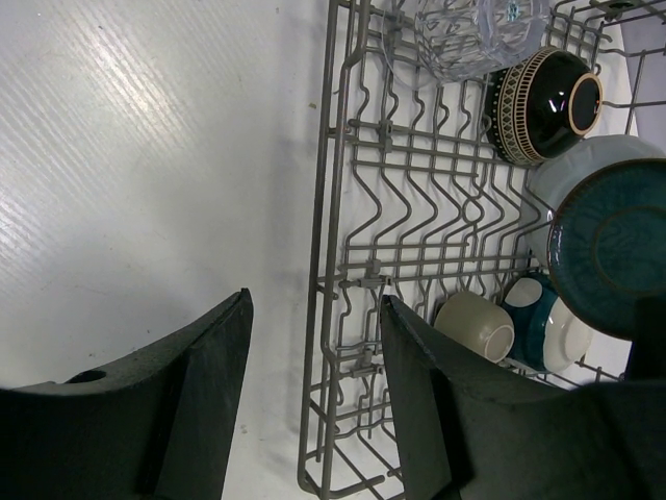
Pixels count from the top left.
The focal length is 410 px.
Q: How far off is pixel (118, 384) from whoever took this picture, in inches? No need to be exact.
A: Maybe 3 in.
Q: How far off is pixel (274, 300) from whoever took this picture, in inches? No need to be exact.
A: Maybe 13 in.
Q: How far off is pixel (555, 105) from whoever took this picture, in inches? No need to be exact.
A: Maybe 14 in.
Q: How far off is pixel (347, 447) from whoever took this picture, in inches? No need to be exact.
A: Maybe 16 in.
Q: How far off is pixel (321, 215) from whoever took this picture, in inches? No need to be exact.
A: Maybe 13 in.
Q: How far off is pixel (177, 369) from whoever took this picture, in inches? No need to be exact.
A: Maybe 3 in.
